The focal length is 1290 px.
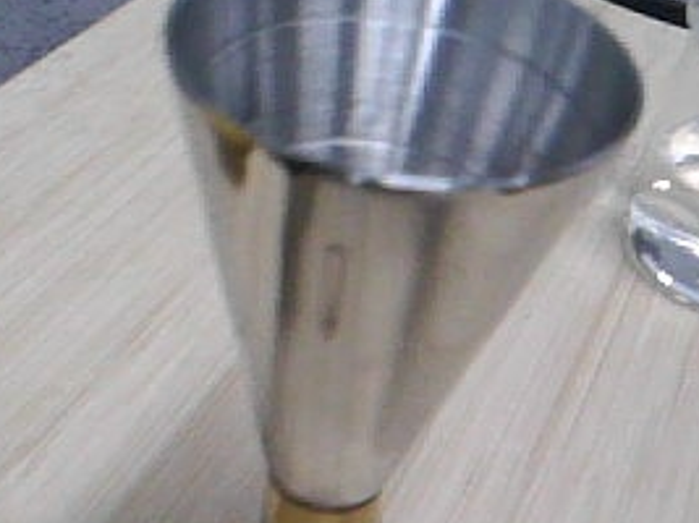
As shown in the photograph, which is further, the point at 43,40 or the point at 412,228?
the point at 43,40

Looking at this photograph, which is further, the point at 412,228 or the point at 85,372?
the point at 85,372

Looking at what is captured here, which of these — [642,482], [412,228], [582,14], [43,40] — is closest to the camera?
[412,228]

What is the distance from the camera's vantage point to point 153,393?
0.25 m

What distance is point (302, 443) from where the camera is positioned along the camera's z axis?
5.60 inches

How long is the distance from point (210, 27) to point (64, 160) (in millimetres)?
183

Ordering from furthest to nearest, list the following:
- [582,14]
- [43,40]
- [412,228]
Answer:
[43,40]
[582,14]
[412,228]

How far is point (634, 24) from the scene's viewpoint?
1.313ft

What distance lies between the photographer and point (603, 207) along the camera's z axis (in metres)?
0.32

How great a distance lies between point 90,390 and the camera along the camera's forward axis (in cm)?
24.5

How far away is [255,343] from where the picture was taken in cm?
13.4

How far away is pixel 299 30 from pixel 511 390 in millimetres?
140

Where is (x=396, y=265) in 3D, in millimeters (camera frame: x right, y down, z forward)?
(4, 0, 114)

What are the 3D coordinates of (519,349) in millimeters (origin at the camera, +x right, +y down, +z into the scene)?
(36, 18, 269)

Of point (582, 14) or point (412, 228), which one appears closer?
point (412, 228)

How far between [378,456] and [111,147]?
0.593 feet

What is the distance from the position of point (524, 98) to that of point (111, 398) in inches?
5.25

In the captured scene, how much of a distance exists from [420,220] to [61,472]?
0.456ft

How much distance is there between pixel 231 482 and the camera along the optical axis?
232 millimetres

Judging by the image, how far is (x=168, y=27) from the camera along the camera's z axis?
121mm

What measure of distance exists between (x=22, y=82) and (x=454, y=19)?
209mm

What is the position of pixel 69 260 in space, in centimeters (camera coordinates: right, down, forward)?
(-5.9, 0.0, 27.4)

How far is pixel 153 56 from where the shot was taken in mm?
344
